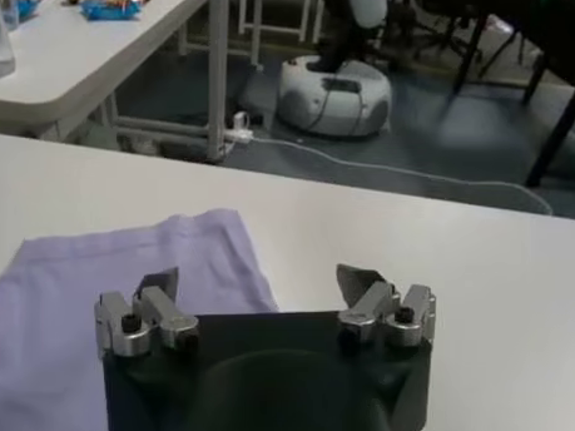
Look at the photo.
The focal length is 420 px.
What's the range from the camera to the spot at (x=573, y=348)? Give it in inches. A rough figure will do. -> 10 inches
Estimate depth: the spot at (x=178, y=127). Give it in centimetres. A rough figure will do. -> 196 centimetres
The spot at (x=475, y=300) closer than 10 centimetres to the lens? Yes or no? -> No
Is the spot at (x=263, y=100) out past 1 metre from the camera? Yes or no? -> Yes
